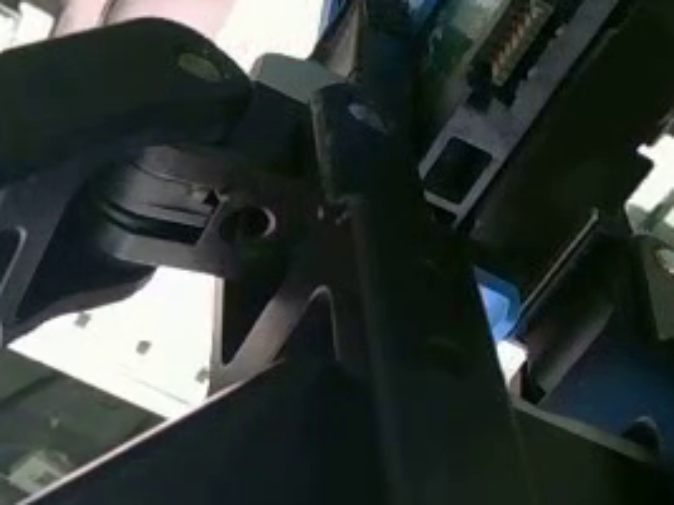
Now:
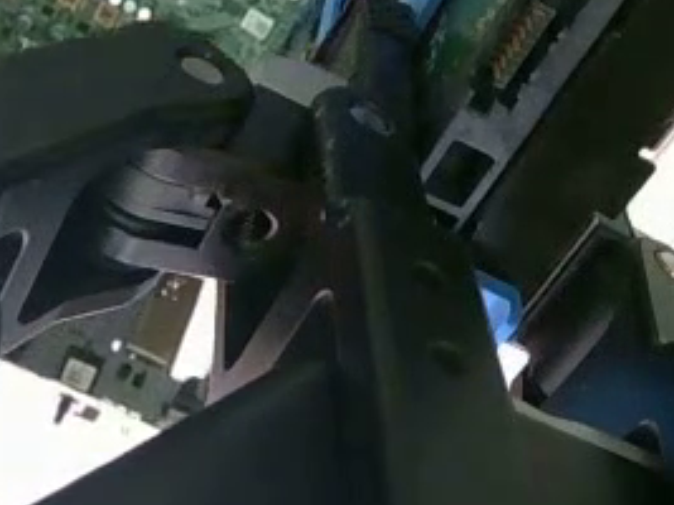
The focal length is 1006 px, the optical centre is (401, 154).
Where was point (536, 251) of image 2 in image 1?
moved
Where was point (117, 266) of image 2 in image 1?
on the gripper
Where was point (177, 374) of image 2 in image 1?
out of view
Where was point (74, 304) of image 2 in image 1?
on the gripper
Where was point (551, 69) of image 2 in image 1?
moved
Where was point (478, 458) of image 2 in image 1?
on the gripper
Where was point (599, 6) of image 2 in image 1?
moved
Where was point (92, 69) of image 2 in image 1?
on the gripper
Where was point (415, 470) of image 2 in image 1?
on the gripper
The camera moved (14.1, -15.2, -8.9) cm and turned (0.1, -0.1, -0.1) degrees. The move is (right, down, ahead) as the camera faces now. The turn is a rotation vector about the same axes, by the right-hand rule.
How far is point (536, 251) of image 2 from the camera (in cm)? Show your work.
Match in image 1: it moved, so can't triangulate
Depth ~ 13.3 cm
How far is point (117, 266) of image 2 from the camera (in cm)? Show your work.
Match in image 1: it moves with the camera, so can't triangulate
Depth ~ 10.6 cm
